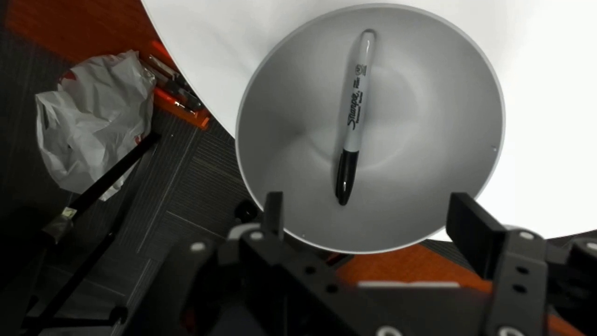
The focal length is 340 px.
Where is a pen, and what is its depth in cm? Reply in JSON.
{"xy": [349, 157], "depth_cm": 27.2}
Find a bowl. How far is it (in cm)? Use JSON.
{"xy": [434, 115], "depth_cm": 25.8}
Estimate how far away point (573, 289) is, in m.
0.112
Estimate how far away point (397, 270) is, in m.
1.264
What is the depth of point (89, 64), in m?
0.870
